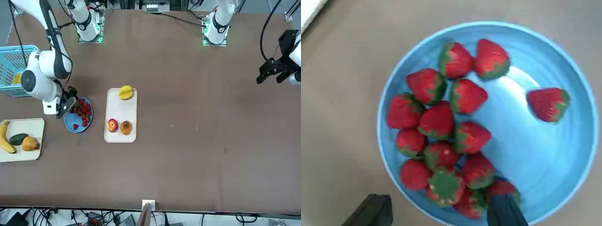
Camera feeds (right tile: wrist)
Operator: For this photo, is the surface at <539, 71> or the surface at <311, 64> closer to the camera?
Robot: The surface at <539, 71>
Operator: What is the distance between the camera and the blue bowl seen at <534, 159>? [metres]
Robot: Around 0.229 m
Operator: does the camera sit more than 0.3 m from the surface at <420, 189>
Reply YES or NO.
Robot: NO
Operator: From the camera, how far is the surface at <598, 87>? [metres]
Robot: Around 0.214 m
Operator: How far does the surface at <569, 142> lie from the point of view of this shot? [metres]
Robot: Around 0.216 m
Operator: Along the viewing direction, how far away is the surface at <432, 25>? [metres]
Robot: Around 0.226 m
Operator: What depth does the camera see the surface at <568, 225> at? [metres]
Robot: Around 0.241 m
